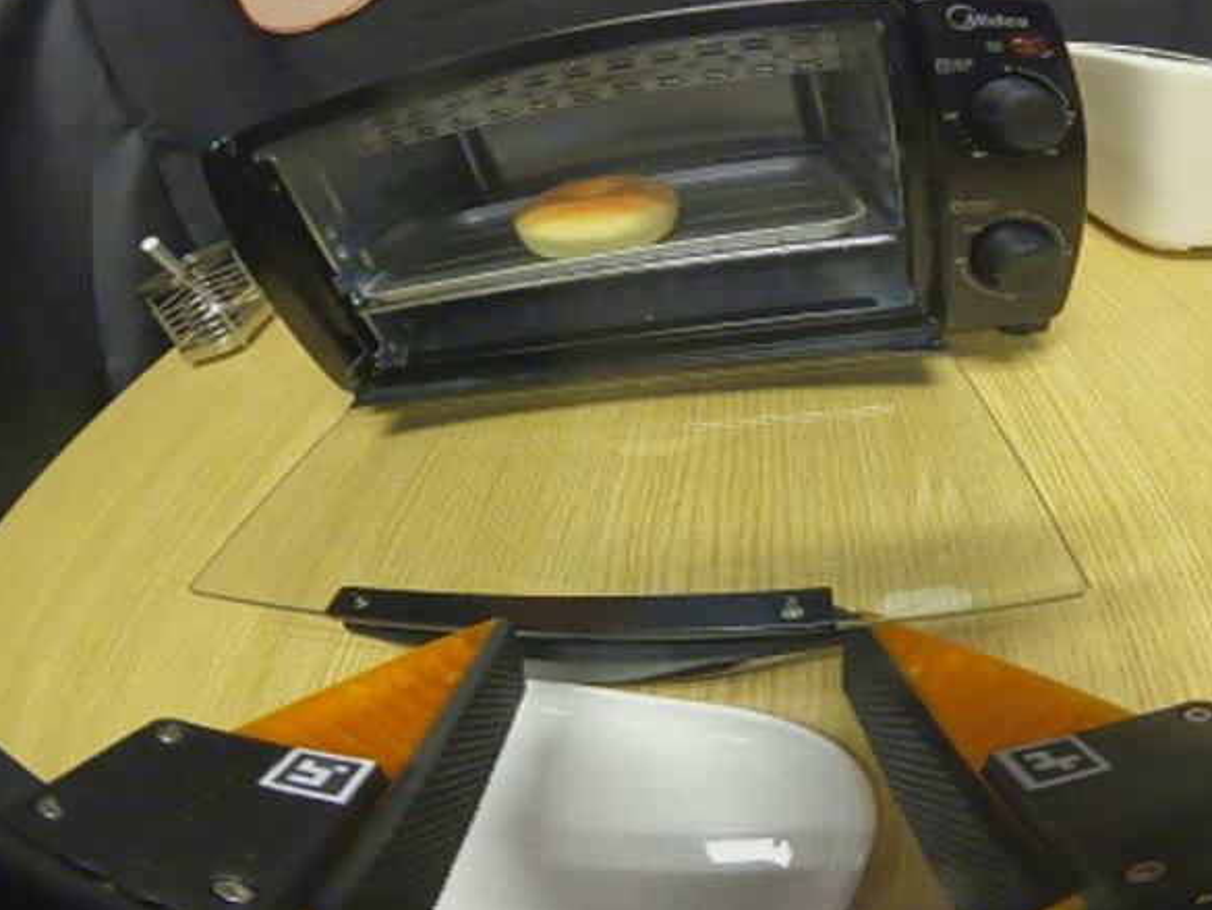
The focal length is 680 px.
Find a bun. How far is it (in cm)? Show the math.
Pixel: (606, 214)
Edge pixels: (517, 229), (676, 200)
Size in pixels = sqrt((676 - 517)^2 + (229 - 200)^2) = 162 px
Real size: about 7.8 cm
Distance from the camera = focal length * real size / size in pixels = 680 * 7.8 / 162 = 32.7 cm
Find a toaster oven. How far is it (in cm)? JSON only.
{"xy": [929, 179], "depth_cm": 23.0}
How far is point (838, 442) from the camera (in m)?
0.264
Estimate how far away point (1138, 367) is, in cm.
25.0
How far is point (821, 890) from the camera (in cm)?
11.3
